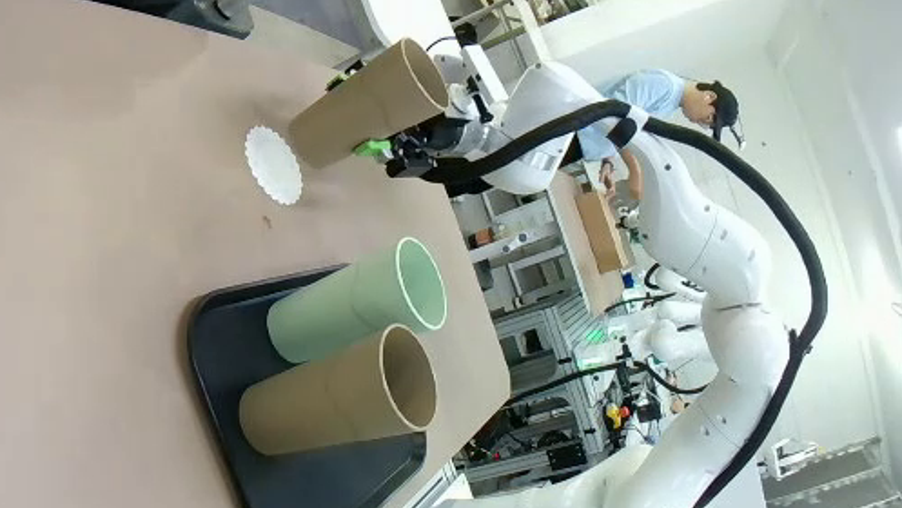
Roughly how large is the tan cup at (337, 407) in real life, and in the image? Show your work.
Real size: about 17.2 cm
Edges: (251, 444), (430, 368)
Apparent size = sqrt((430 - 251)^2 + (444 - 368)^2) = 194 px
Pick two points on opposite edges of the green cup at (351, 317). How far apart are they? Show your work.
Real size: about 17.3 cm
Edges: (280, 353), (439, 274)
Apparent size = sqrt((439 - 280)^2 + (353 - 274)^2) = 178 px
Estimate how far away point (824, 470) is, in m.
5.312
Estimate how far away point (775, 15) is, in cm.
408.7
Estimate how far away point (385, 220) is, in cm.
92.3
